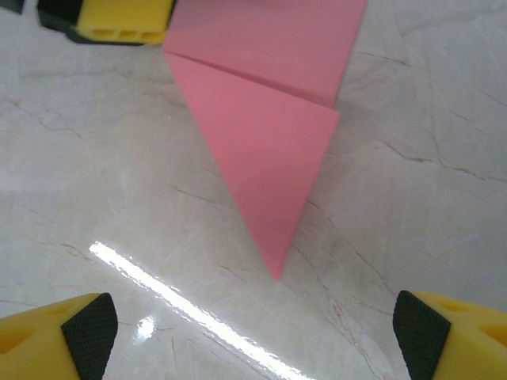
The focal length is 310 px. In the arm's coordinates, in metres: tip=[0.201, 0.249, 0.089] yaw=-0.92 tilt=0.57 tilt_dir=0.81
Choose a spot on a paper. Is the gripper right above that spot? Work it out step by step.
Paper: at (257, 66)
Spot straight below the gripper: (269, 269)
Offset right in the image ≈ -0.004 m
Offset up in the image ≈ 0.115 m
Image right, in the arm's axes = (cos(yaw), sin(yaw)) = (cos(-0.92), sin(-0.92)) = (0.606, -0.796)
Image up, in the arm's axes = (-sin(yaw), cos(yaw)) = (0.796, 0.606)
Move = offset right × image right + offset up × image up = -0.004 × (0.606, -0.796) + 0.115 × (0.796, 0.606) = (0.089, 0.073) m
New position = tip + move = (0.201, 0.249) + (0.089, 0.073) = (0.290, 0.322) m
Distance to move = √(0.089² + 0.073²) = 0.115 m
Lined up (within 0.02 m)? 0.115 ≥ 0.02, so no
